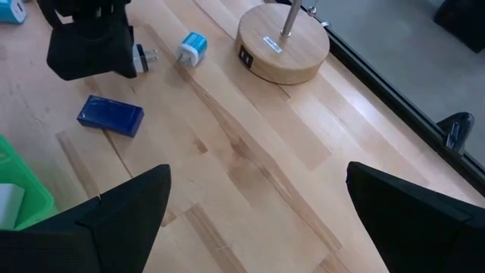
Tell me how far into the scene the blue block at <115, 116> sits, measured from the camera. 278 mm
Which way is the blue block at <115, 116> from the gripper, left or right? left
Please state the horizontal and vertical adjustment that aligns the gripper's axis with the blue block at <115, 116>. left by 153 mm, down by 22 mm
